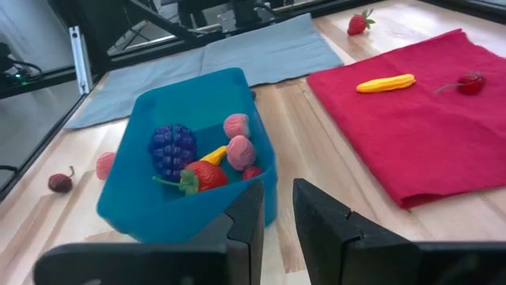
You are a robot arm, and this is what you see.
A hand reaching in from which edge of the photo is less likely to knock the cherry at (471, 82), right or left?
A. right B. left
B.

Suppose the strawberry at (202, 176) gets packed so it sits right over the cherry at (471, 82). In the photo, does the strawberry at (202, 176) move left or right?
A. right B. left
A.

